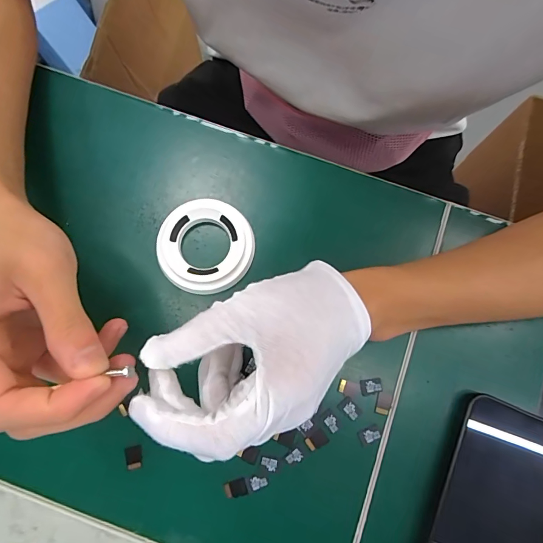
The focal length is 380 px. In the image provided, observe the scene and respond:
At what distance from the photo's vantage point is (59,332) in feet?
0.581

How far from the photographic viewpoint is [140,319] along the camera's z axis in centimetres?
27.7

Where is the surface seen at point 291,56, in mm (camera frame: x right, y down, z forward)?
(19, -205, 360)

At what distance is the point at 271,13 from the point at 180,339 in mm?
298

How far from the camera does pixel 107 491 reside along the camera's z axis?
0.253 meters

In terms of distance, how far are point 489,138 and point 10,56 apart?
2.391 ft

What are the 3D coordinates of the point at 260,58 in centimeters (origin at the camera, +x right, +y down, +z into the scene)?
(-1.1, -21.2, 37.7)

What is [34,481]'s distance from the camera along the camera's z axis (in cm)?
25.6

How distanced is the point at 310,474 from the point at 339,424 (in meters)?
0.039

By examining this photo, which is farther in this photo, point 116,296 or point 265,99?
point 265,99

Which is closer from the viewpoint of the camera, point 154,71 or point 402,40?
point 402,40

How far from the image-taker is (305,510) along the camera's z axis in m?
0.254

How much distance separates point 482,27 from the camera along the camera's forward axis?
0.819ft

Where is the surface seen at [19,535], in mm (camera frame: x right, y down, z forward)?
(-166, 174, 249)

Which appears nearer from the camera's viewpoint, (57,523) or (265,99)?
(57,523)

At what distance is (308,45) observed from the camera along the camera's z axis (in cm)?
34.2

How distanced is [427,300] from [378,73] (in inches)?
8.16

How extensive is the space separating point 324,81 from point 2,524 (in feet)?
1.429

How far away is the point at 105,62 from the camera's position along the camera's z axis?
2.076 feet

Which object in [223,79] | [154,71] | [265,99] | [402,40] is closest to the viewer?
[402,40]

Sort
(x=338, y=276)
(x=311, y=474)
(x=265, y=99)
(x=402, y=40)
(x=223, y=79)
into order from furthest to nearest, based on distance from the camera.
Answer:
(x=223, y=79), (x=265, y=99), (x=402, y=40), (x=311, y=474), (x=338, y=276)

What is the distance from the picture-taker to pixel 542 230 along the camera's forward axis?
0.255 metres

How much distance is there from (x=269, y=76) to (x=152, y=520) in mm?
402
